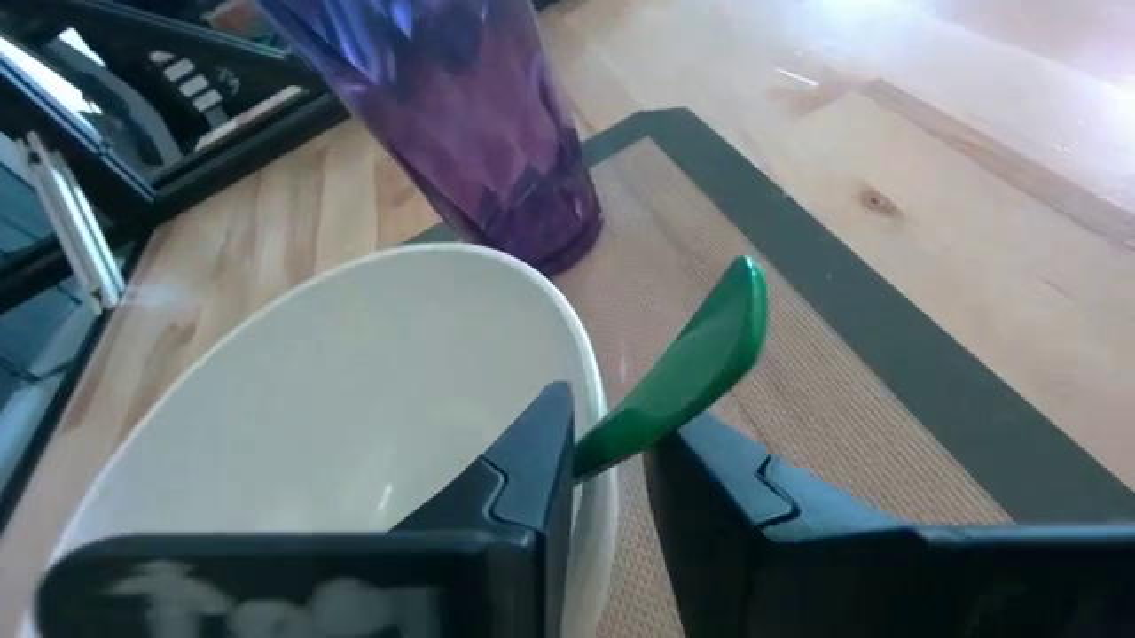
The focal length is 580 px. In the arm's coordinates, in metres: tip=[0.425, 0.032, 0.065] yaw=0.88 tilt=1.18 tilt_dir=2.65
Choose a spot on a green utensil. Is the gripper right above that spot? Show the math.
Green utensil: pixel (699, 362)
Spot straight below the gripper: (719, 554)
Gap right in the image ~ 0.021 m (measured in the arm's xy plane; from this camera angle, the point appears left of the landing spot)
Gap up in the image ~ -0.016 m (measured in the arm's xy plane; from this camera angle, the point appears above the landing spot)
Image right, in the arm's axes = (cos(yaw), sin(yaw)) = (cos(0.88), sin(0.88)) = (0.637, 0.771)
Image up, in the arm's axes = (-sin(yaw), cos(yaw)) = (-0.771, 0.637)
Move = gap right * image right + gap up * image up = 0.021 * (0.637, 0.771) + (-0.016) * (-0.771, 0.637) = (0.026, 0.006) m
New position = tip + move = (0.425, 0.032) + (0.026, 0.006) = (0.451, 0.038) m
Distance to move = sqrt(0.026**2 + 0.006**2) = 0.027 m
Lined up (within 0.02 m)? 0.027 >= 0.02, so no
